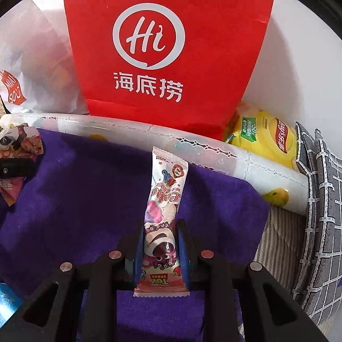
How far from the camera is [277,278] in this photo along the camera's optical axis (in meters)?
0.143

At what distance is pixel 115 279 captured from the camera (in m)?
0.059

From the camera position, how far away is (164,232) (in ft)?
0.326

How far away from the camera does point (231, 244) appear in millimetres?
147

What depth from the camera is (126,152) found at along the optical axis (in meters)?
0.186

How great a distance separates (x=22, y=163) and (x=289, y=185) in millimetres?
312

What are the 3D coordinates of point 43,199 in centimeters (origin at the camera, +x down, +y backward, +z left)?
(3.5, -16.2, 16.7)

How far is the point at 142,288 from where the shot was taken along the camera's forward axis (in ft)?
0.270

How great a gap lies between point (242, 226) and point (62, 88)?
1.112ft

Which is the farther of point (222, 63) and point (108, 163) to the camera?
point (108, 163)

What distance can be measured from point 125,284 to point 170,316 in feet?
0.349

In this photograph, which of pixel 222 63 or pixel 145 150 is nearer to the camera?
pixel 222 63

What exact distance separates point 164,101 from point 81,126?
0.377ft

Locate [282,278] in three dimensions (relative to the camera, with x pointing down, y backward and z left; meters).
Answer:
(0.139, -0.143, -0.155)

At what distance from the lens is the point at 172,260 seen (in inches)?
3.63

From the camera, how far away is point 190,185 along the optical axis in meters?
0.183

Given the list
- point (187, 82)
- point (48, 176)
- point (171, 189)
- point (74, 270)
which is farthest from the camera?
point (48, 176)
